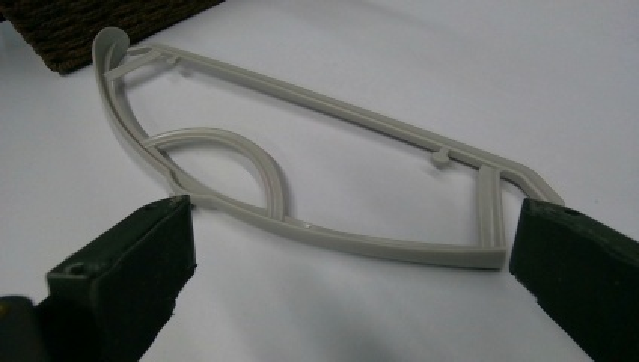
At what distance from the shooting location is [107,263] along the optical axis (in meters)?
0.06

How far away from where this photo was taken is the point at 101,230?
0.19 metres

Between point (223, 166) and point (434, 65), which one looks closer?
point (223, 166)

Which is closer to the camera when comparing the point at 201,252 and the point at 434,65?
the point at 201,252

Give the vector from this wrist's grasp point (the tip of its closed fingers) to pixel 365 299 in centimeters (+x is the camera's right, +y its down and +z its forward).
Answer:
(1.2, 4.6, 3.2)

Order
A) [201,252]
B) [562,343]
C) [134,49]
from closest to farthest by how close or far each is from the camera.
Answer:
[562,343]
[201,252]
[134,49]

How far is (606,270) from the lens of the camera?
0.06m

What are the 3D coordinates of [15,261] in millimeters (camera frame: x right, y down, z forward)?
(-172, 46, 185)

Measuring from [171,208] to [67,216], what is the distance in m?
0.17

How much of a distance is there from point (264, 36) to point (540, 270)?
0.29 m

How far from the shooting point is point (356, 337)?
0.445 ft

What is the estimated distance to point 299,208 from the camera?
0.588ft

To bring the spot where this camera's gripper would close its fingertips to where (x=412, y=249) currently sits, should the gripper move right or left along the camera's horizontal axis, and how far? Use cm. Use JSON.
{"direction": "right", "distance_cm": 3.3}

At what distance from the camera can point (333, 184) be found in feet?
0.61

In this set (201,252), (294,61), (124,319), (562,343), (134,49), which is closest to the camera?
(124,319)

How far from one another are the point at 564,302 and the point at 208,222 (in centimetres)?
16.0

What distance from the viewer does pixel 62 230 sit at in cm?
19.4

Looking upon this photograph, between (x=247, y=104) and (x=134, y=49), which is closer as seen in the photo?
(x=247, y=104)

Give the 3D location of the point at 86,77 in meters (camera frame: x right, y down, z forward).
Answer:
(-0.215, -0.095, 0.300)

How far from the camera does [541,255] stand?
0.08 m

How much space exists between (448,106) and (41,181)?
0.916 ft

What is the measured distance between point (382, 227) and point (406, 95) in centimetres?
10.4

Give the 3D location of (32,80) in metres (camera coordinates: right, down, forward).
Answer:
(-0.274, -0.096, 0.311)

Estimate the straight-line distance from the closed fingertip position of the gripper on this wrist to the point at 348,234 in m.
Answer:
0.05

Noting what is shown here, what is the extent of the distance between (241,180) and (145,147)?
0.07m

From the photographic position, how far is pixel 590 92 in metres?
0.20

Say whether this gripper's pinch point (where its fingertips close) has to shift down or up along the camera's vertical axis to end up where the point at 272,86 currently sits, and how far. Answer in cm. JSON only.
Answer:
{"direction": "up", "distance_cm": 7.6}
